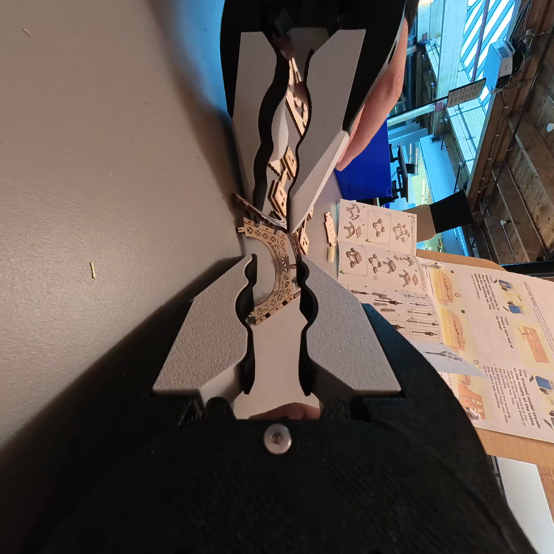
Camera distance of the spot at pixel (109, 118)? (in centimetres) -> Estimated at 8.6 cm.
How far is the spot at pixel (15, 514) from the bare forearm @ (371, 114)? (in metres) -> Somewhere around 0.224 m.
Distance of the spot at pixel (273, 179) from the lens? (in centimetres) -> 20.9 cm, roughly.
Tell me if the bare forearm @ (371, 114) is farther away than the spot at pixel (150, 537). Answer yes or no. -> yes
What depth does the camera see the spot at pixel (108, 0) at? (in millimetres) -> 90 mm or so.
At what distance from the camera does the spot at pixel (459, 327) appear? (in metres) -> That's 0.395 m.
